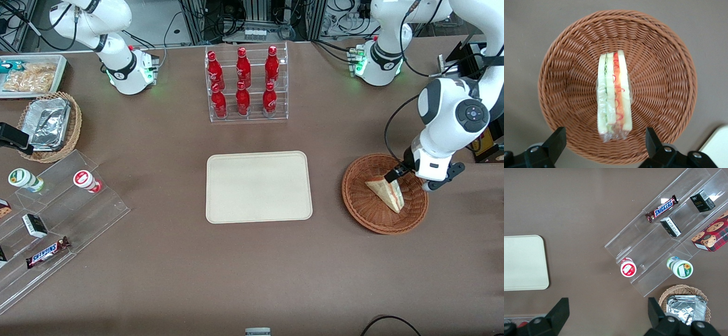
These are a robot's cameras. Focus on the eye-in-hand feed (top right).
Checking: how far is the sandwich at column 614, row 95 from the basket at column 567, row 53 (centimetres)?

12.9 centimetres

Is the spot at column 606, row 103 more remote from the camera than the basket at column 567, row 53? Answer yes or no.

no

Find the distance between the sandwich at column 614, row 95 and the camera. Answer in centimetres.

20.5 centimetres

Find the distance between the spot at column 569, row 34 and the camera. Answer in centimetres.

22.8 centimetres

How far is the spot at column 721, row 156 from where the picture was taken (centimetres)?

33.5 centimetres

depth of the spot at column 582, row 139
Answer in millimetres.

285 millimetres

